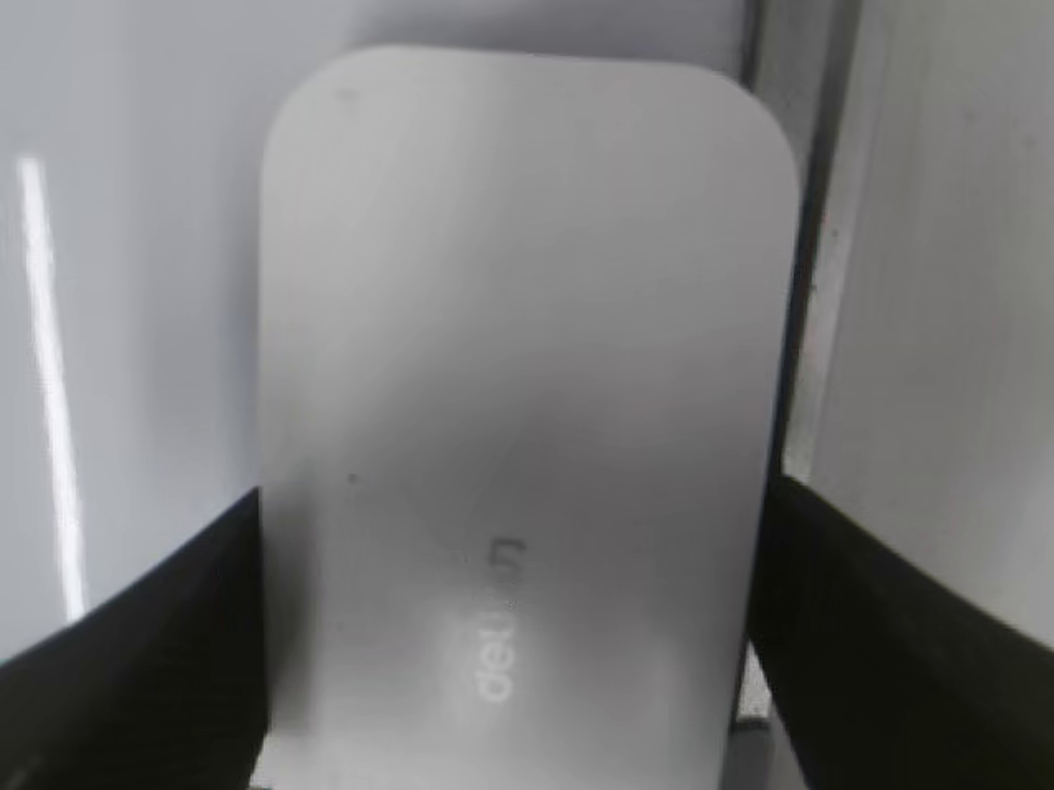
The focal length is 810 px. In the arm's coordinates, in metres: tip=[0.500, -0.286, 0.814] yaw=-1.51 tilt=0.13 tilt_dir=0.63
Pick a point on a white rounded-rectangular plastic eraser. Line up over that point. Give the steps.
White rounded-rectangular plastic eraser: at (524, 255)
Going straight down, the gripper lands at: (523, 534)
Offset right in the picture ~ 0.001 m
Offset up in the picture ~ 0.044 m
Picture right, in the arm's axes = (cos(yaw), sin(yaw)) = (cos(-1.51), sin(-1.51)) = (0.061, -0.998)
Picture up, in the arm's axes = (-sin(yaw), cos(yaw)) = (0.998, 0.061)
Move = offset right * picture right + offset up * picture up = 0.001 * (0.061, -0.998) + 0.044 * (0.998, 0.061) = (0.044, 0.002) m
Goal = tip + move = (0.500, -0.286) + (0.044, 0.002) = (0.544, -0.284) m
Distance to move = sqrt(0.044**2 + 0.002**2) = 0.044 m
Lined up before moving (within 0.02 m)? 0.044 >= 0.02, so no
